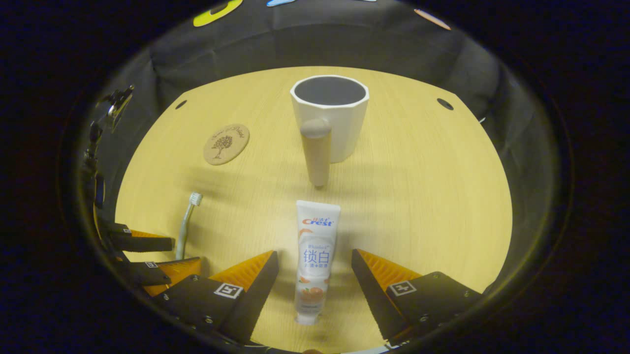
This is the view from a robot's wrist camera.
Query: The spot at (268,133) vs the spot at (382,236): how much deeper into the scene is the first in millimetres? Digits only.
Result: 69
Query: Tell me the distance from the viewpoint to the toothpaste at pixel (313,258). (in millimetres) Digits only.
Result: 123
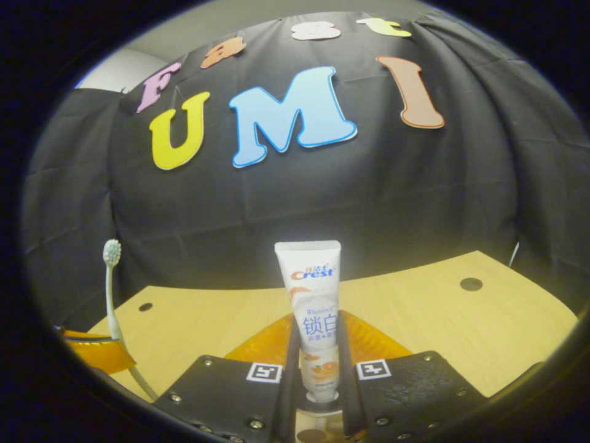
Query: The spot at (250,160) vs the spot at (401,330): how much deeper into the scene is the first in millimetres? Digits only.
Result: 285
Query: Tell me the distance from the viewpoint to the spot at (309,370). (in millimetres) Digits only.
Result: 107
